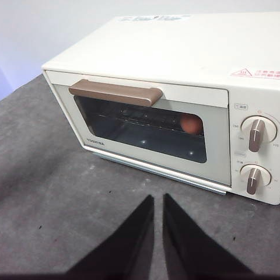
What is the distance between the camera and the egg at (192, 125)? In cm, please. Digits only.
35.7
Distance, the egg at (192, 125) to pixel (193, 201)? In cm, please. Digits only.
12.7
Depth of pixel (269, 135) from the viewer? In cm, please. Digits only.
26.9
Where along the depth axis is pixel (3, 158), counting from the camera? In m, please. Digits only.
0.609
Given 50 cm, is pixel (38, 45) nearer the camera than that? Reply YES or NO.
NO
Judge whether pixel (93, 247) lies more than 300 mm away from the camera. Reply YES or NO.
YES
